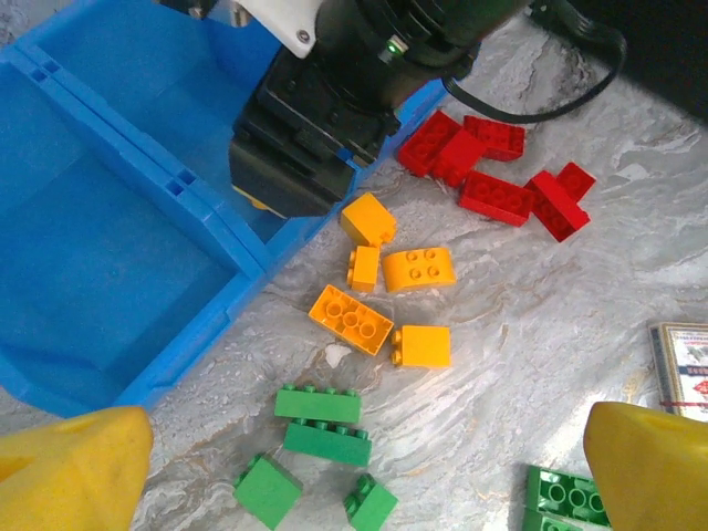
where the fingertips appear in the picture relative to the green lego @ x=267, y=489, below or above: above
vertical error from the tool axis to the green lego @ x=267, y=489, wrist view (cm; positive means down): +20.1
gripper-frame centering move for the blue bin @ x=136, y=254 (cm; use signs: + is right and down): [-20.0, +8.3]
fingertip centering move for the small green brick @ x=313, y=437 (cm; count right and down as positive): [-3.7, +17.9]
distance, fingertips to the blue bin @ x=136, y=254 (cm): 35.1
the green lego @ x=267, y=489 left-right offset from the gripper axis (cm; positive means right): -6.8
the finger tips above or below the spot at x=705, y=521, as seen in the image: above
